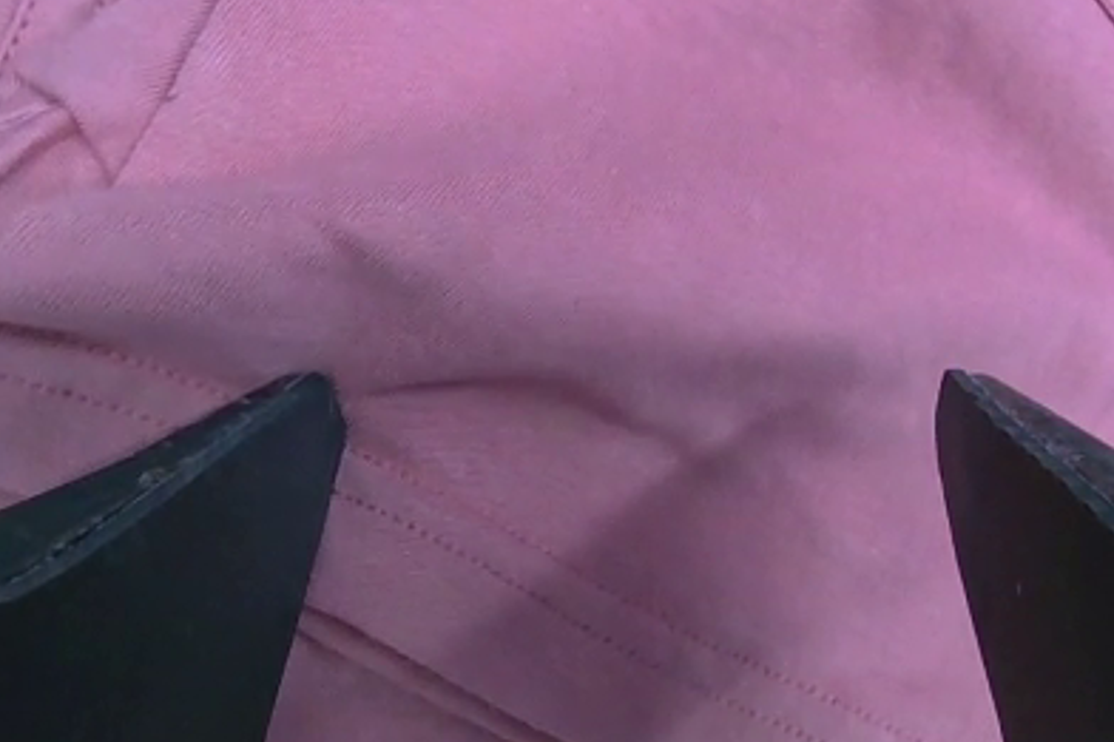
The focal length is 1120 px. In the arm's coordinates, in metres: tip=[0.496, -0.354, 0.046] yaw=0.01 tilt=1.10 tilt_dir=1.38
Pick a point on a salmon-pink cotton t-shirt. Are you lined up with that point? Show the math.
Salmon-pink cotton t-shirt: at (572, 12)
Going straight down, the gripper lands at: (588, 402)
Offset right in the image ≈ -0.004 m
Offset up in the image ≈ 0.061 m
Image right, in the arm's axes = (cos(yaw), sin(yaw)) = (cos(0.01), sin(0.01)) = (1.000, 0.010)
Image up, in the arm's axes = (-sin(yaw), cos(yaw)) = (-0.010, 1.000)
Move = offset right · image right + offset up · image up = -0.004 · (1.000, 0.010) + 0.061 · (-0.010, 1.000) = (-0.005, 0.061) m
Target = tip + move = (0.496, -0.354) + (-0.005, 0.061) = (0.491, -0.293) m
Length of the move = √((-0.005)² + 0.061²) = 0.061 m
Lined up (within 0.02 m)? 0.061 ≥ 0.02, so no
